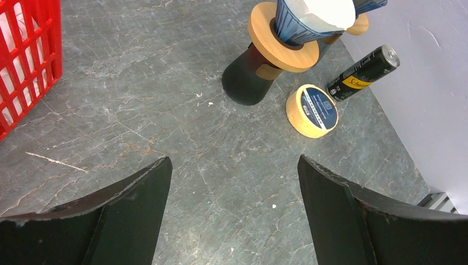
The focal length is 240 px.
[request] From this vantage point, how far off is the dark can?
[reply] About 0.462 m.
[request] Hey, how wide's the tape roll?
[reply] About 0.103 m.
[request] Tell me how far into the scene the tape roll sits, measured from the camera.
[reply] About 0.467 m.
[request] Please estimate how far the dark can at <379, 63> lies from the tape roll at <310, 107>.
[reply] About 0.159 m.
